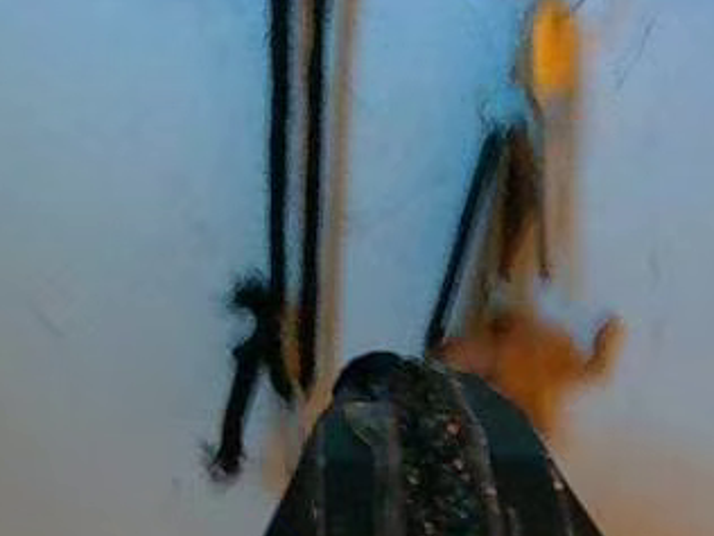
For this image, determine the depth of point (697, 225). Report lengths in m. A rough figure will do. 0.14 m
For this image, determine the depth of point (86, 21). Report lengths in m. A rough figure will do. 0.17 m
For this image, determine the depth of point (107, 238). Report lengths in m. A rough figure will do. 0.18 m
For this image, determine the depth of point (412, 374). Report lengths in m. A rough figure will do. 0.10 m
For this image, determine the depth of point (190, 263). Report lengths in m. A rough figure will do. 0.17 m
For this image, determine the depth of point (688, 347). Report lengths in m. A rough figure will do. 0.15 m
